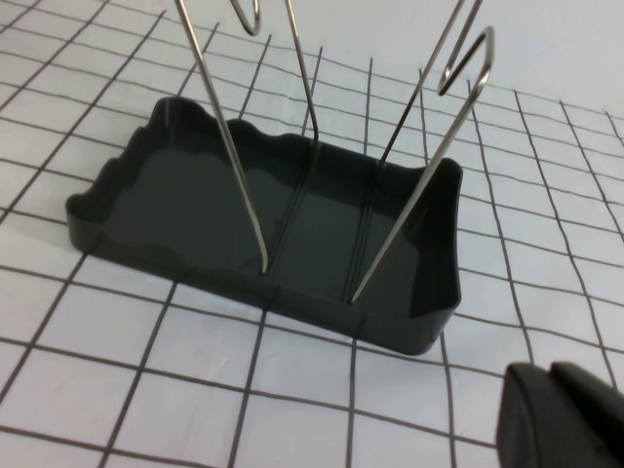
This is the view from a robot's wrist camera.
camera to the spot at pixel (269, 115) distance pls 455 millimeters
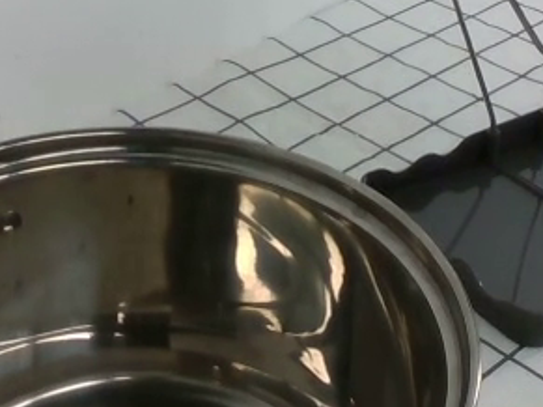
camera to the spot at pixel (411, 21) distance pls 867 millimeters
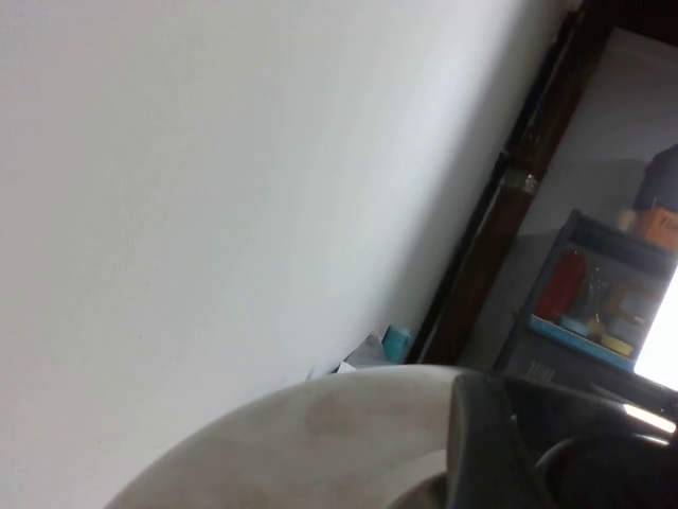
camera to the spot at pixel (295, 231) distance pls 833 millimeters
